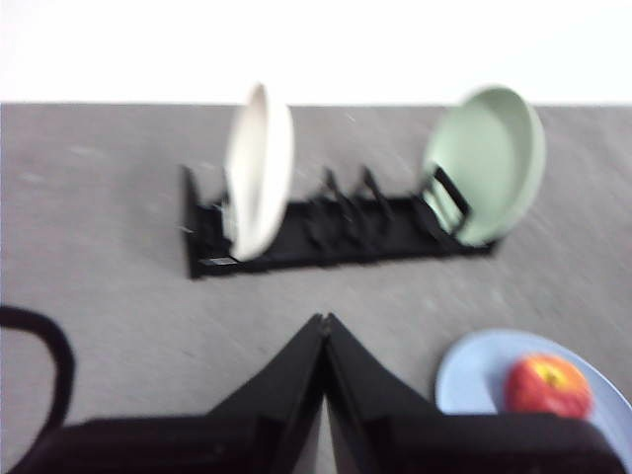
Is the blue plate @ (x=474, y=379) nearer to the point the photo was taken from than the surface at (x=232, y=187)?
yes

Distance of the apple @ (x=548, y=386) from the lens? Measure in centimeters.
40.6 cm

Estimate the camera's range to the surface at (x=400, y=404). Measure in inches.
3.2 in

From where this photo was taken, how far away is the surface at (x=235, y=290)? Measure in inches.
20.3 in

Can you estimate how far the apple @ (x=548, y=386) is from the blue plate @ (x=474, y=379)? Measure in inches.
2.8 in

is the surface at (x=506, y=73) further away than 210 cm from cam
no

